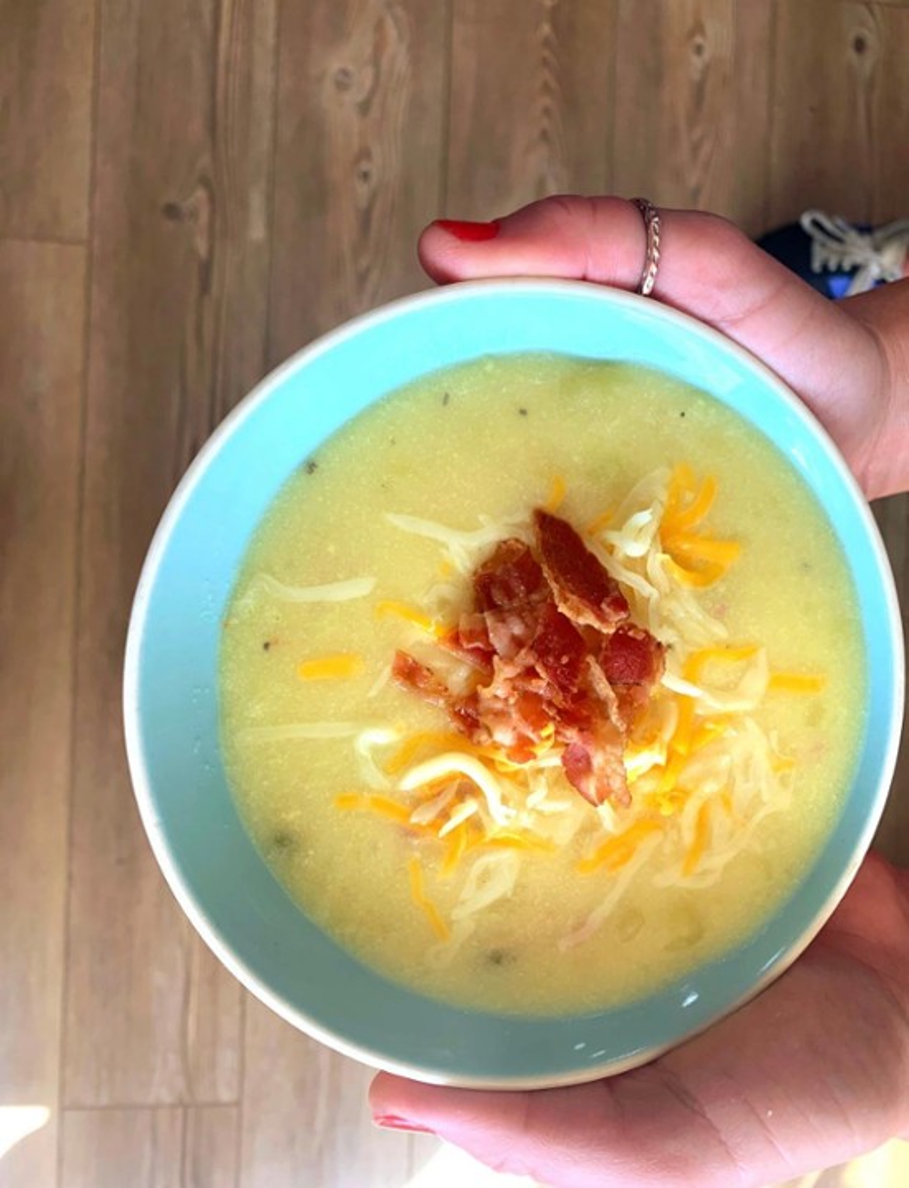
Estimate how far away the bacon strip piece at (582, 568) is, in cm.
27.5
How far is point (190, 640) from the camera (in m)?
0.28
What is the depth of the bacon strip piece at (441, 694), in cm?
28.1
